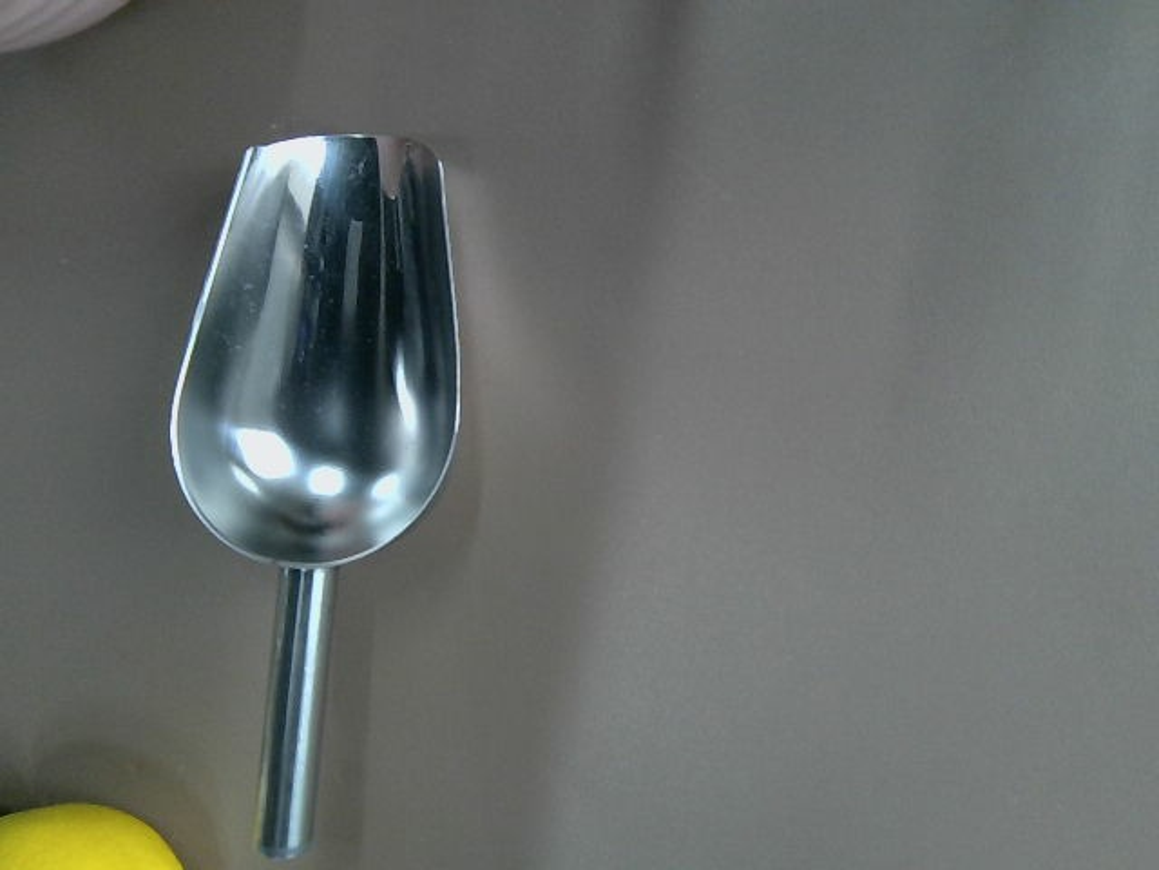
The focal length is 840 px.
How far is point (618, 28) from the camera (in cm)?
27.7
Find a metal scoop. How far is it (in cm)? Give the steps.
Position in the image: (316, 403)
Opposite edges: (174, 456), (416, 517)
Size in pixels = √((416 − 174)² + (517 − 456)²) = 250 px
True size ≈ 8.4 cm
Depth = focal length × true size / size in pixels = 840 × 8.4 / 250 = 28.2 cm
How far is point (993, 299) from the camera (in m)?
0.267
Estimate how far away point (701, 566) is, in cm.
29.2
